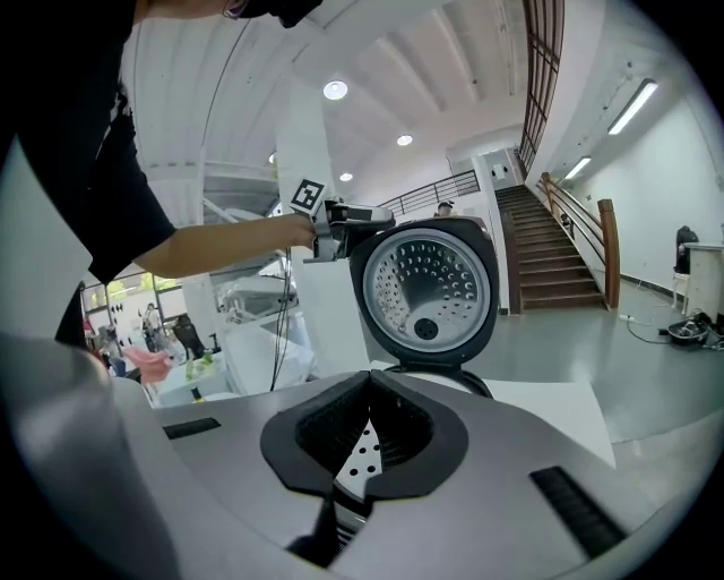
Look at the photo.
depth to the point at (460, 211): 514.6 cm
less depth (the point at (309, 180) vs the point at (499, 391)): the point at (309, 180)
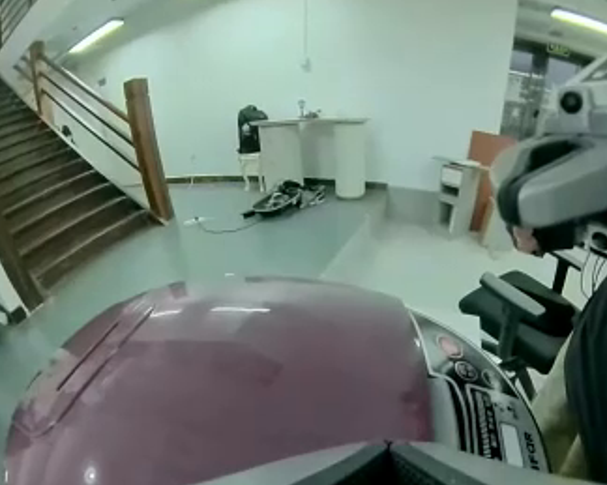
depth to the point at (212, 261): 191.3 cm
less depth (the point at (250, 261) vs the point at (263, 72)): the point at (250, 261)
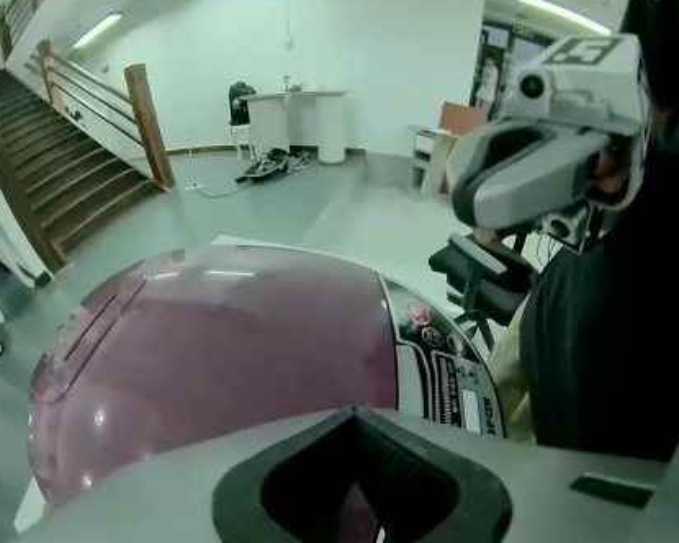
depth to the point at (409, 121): 245.6 cm
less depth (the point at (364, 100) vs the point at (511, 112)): the point at (511, 112)
